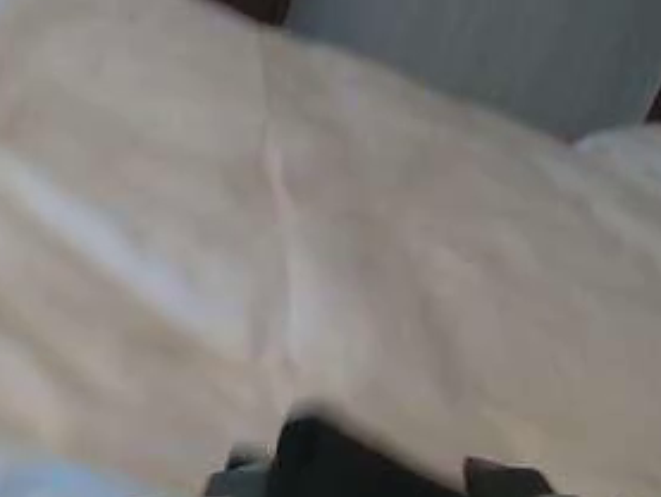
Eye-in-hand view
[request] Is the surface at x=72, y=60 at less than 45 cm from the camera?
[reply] No
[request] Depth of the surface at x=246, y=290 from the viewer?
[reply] I'd estimate 46.6 cm.
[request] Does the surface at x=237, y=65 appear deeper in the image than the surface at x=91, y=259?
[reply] Yes
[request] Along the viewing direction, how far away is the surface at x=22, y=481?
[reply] Around 26.7 cm.
